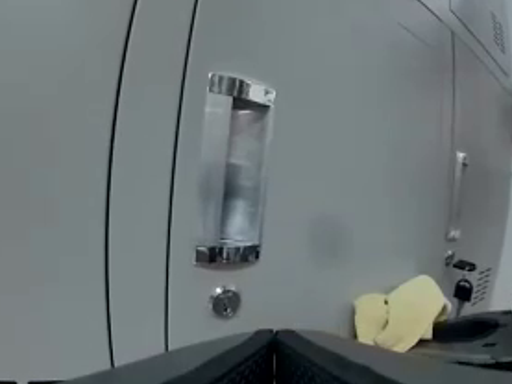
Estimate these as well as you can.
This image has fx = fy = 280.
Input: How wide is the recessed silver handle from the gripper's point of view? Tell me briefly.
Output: Maybe 1.5 inches.
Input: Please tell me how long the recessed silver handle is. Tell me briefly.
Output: About 4.2 inches, I think.
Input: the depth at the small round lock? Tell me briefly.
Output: Looks like 6.1 inches.
